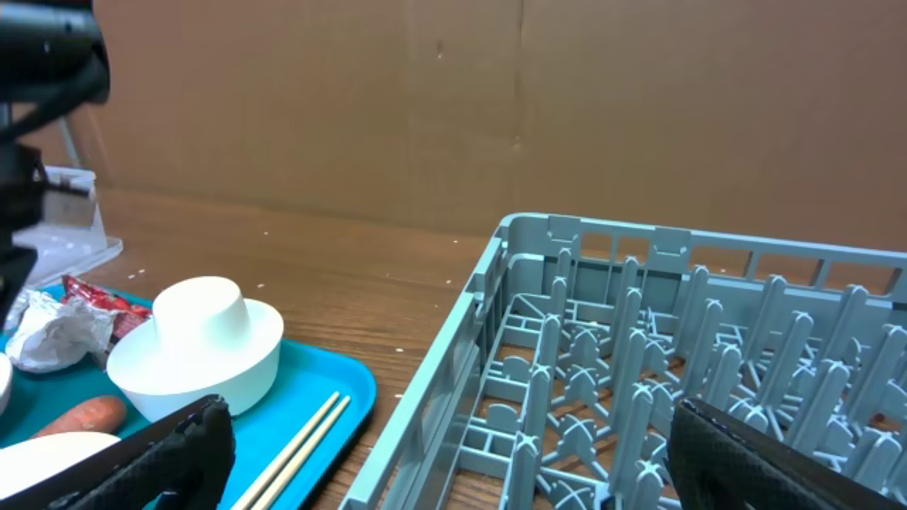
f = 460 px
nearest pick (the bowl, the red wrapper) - the bowl
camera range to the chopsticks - 31.9 cm
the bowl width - 9.4 cm
